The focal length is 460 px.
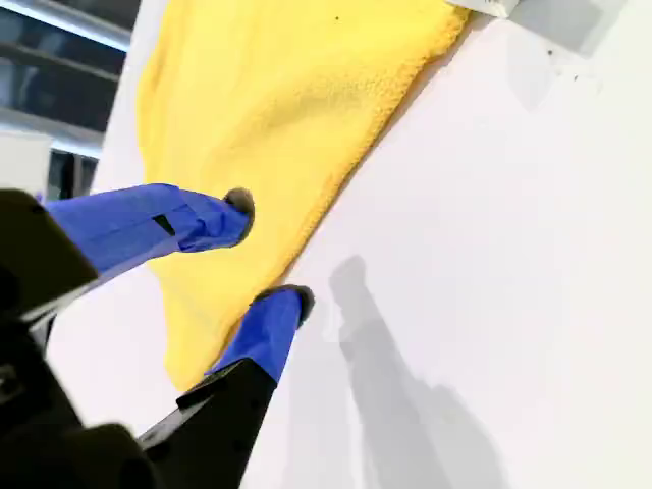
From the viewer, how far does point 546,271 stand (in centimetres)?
10.1

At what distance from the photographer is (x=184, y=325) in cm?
27.3

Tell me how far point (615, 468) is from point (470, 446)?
3.3 cm

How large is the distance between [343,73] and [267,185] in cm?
6.6

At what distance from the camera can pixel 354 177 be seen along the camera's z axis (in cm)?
16.3

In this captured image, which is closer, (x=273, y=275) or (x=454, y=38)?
(x=454, y=38)

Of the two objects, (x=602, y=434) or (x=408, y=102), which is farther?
(x=408, y=102)

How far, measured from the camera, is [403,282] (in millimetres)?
136

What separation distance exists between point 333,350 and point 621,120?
10.7 centimetres

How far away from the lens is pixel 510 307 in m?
0.107

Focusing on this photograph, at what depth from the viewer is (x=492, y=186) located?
11.5 centimetres

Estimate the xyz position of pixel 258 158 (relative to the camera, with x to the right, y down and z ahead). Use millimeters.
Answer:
(-34, -41, 219)

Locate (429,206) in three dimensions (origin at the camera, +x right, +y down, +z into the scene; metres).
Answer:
(0.028, -0.011, 0.132)

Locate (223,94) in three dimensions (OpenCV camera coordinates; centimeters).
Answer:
(-6.4, -9.0, 27.8)

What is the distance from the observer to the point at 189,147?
1.047ft

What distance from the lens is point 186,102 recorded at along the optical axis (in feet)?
1.104

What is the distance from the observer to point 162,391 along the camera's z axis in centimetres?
29.8

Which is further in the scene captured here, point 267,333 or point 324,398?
point 324,398

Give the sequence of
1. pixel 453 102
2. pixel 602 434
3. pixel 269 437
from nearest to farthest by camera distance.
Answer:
pixel 602 434 < pixel 453 102 < pixel 269 437

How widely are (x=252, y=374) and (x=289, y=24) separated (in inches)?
6.76

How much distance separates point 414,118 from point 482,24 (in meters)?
0.031

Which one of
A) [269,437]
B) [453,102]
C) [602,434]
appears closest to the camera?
[602,434]

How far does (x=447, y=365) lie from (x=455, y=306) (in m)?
0.015
